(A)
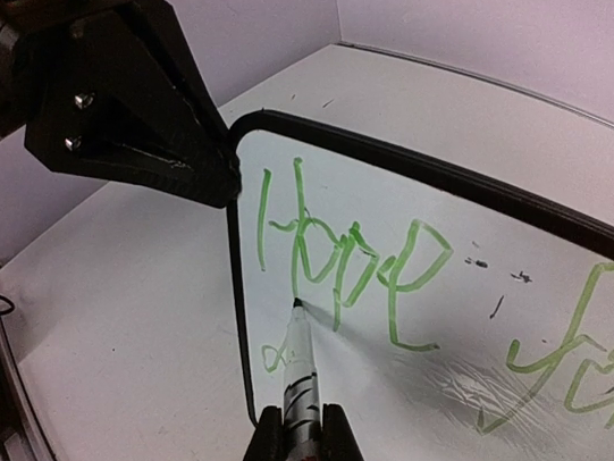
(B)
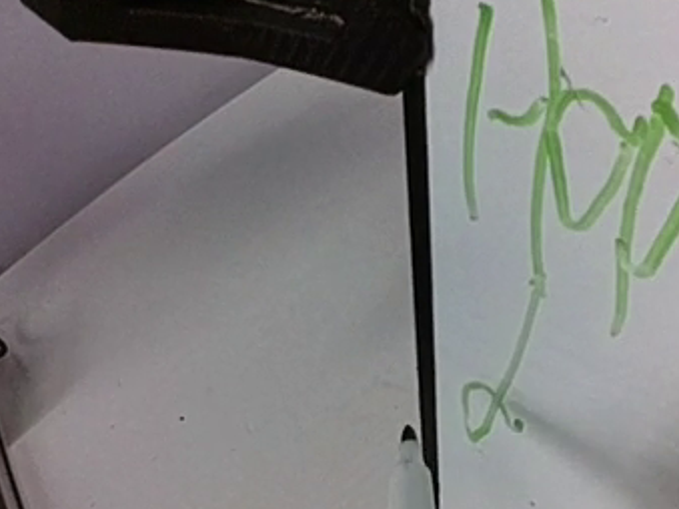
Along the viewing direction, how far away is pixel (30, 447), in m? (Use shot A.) Pixel (30, 447) sits about 0.246 m away.
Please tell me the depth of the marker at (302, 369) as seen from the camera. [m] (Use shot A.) I'd say 0.112 m.
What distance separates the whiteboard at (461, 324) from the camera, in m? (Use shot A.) Approximately 0.107 m.
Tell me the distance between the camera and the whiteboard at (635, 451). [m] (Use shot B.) I'd say 0.127 m.
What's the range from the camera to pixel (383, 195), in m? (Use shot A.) About 0.107 m.
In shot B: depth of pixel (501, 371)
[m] Its depth is about 0.153 m.
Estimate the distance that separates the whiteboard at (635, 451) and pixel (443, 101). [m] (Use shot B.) They're about 0.081 m apart.
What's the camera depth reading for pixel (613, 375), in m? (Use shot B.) Depth: 0.124 m.
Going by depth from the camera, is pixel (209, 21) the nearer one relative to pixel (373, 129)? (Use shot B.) Yes
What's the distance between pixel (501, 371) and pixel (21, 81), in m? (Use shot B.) Roughly 0.458 m.
